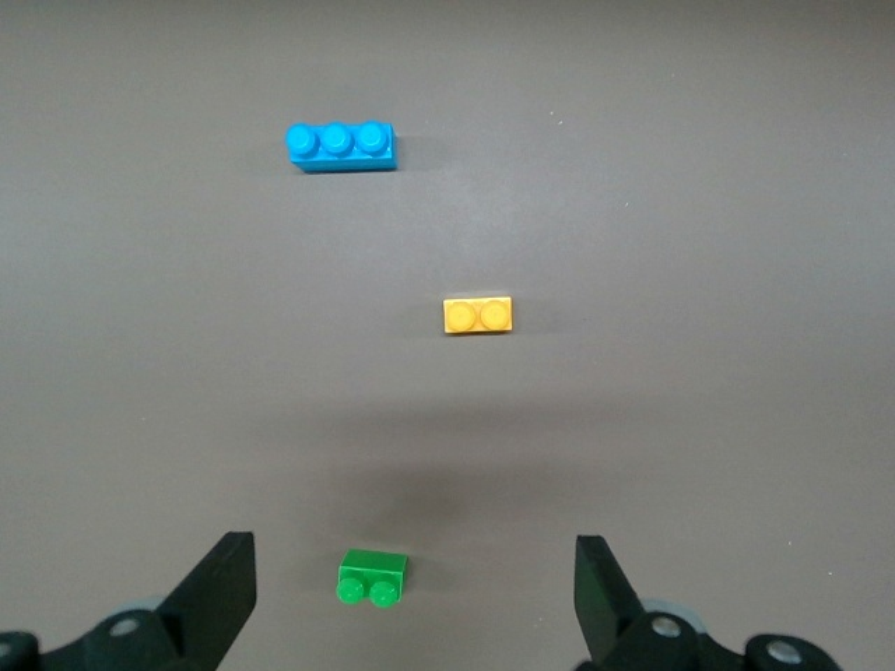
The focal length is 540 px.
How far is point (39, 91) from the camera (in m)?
0.527
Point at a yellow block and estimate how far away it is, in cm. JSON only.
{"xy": [477, 315], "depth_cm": 50.4}
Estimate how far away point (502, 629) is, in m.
0.570
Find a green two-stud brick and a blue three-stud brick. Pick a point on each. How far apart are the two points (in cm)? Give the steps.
Green two-stud brick: at (374, 576), depth ~ 52.6 cm
Blue three-stud brick: at (341, 144), depth ~ 48.1 cm
Gap across the image ~ 40.5 cm
Depth gap = 52.6 - 48.1 = 4.5 cm
Total distance = sqrt(gap across the image**2 + depth gap**2) = sqrt(40.5**2 + 4.5**2) = 40.7 cm
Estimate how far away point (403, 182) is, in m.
0.528
